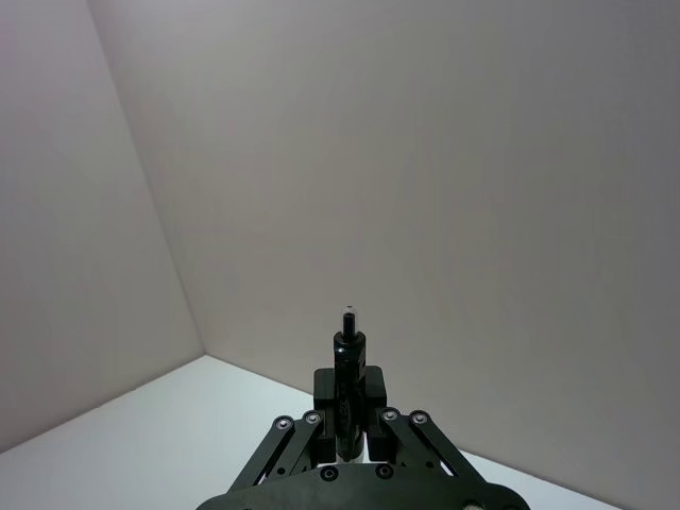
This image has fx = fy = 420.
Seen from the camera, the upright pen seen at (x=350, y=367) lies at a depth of fourteen centimetres.
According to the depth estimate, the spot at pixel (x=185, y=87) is sixty centimetres from the camera.
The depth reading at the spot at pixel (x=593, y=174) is twenty-six centimetres.
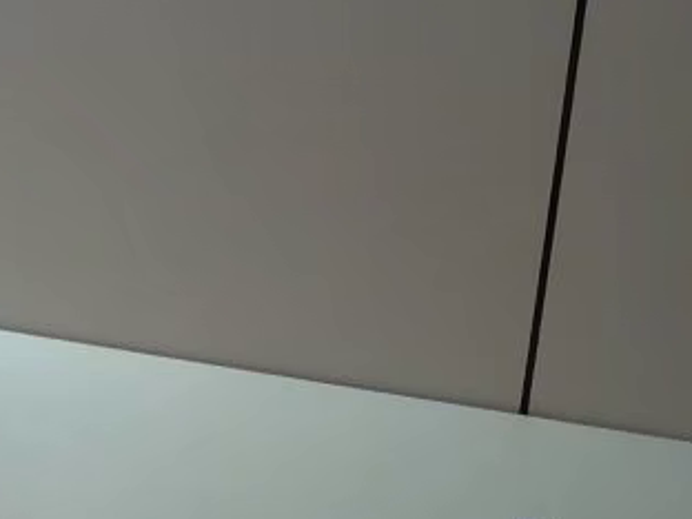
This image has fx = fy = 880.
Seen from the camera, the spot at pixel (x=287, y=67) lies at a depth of forty-three centimetres.
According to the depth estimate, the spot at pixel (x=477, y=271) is forty-six centimetres from the camera.
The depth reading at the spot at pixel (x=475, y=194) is forty-four centimetres.
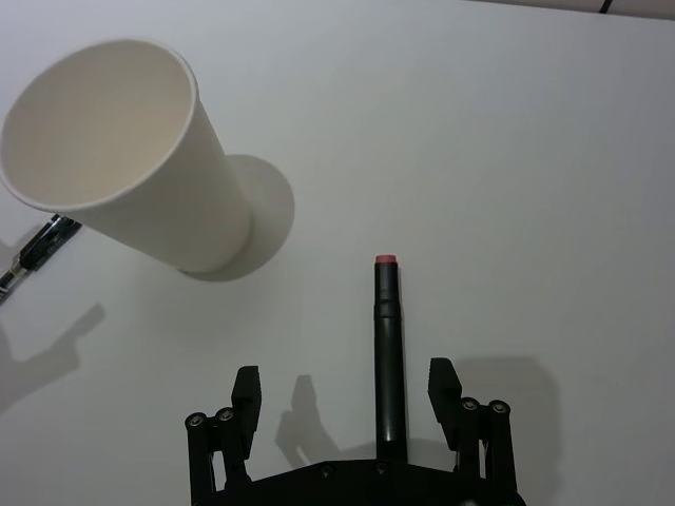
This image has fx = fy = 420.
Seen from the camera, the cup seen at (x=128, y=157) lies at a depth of twenty-three centimetres.
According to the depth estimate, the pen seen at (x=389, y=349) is twenty-two centimetres from the camera.
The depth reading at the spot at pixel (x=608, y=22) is twenty-nine centimetres.
